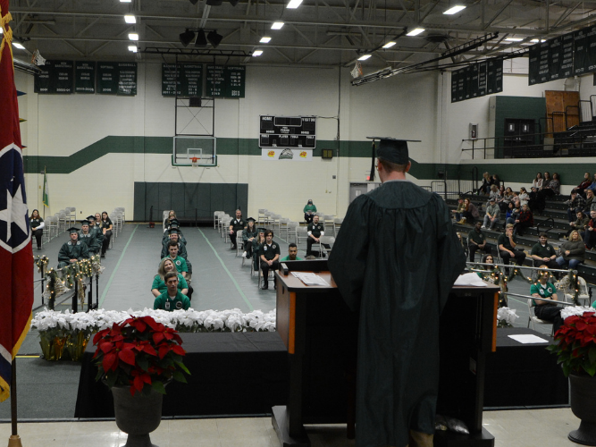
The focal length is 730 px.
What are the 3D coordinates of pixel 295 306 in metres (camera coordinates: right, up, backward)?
(-0.02, -0.45, -3.98)

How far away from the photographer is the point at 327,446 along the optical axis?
425cm

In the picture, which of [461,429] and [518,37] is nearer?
[461,429]

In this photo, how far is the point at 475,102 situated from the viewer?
1222 inches

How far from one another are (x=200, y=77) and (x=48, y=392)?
22.6m

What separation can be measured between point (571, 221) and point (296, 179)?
13081 millimetres

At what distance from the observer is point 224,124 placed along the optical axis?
29.8 m

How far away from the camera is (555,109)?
97.6ft

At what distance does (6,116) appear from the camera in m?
3.83

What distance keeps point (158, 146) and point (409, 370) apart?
2713 cm

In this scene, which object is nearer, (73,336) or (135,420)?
(135,420)

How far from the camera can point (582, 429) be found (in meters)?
4.65

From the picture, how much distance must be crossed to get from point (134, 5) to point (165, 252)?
10.9m

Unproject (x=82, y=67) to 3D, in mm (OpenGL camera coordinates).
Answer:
(-8187, 5927, -27532)

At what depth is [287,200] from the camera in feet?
101

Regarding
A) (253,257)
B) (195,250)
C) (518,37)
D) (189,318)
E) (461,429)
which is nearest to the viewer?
(461,429)

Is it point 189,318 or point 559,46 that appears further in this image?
point 559,46

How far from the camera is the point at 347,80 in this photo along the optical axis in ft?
99.7

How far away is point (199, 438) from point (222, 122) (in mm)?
25991

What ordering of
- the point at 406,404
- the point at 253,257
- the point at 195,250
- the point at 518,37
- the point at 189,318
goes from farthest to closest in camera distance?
the point at 518,37
the point at 195,250
the point at 253,257
the point at 189,318
the point at 406,404

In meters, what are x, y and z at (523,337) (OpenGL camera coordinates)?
(1.90, -0.96, -6.15)

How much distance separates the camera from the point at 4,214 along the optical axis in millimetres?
3773

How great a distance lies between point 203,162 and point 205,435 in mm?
25823
